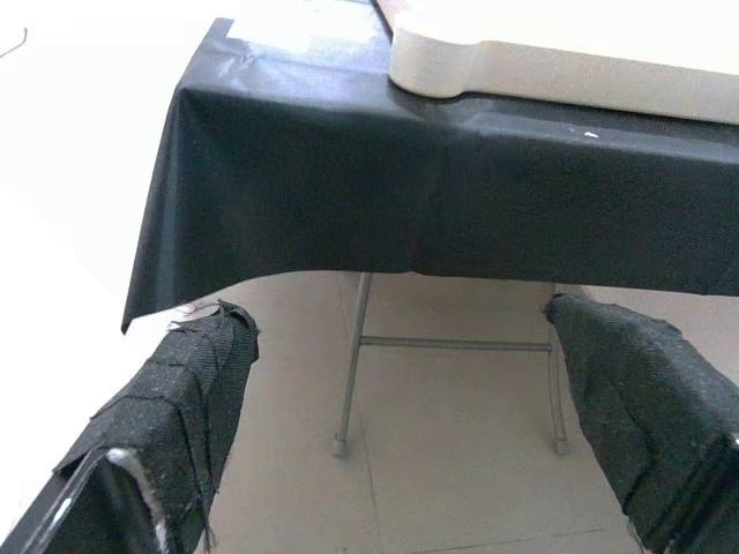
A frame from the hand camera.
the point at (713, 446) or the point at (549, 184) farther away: point at (549, 184)
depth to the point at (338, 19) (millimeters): 405
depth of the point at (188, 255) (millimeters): 289
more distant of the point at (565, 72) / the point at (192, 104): point at (565, 72)
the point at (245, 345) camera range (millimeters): 91
